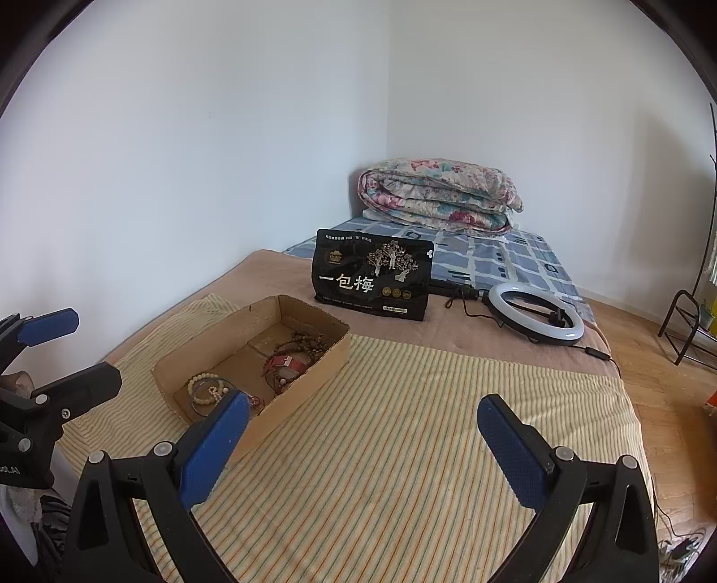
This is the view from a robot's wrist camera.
**Question:** depth of pixel (449,345)
Answer in cm.
**Answer:** 46.5 cm

**Question:** depth of pixel (436,256)
Answer in cm.
**Answer:** 87.5 cm

**Question:** depth of pixel (524,110)
Answer in cm.
**Answer:** 104.6 cm

**Question:** depth of pixel (267,193)
Answer in cm.
**Answer:** 75.1 cm

**Question:** depth of pixel (317,181)
Answer in cm.
**Answer:** 97.3 cm

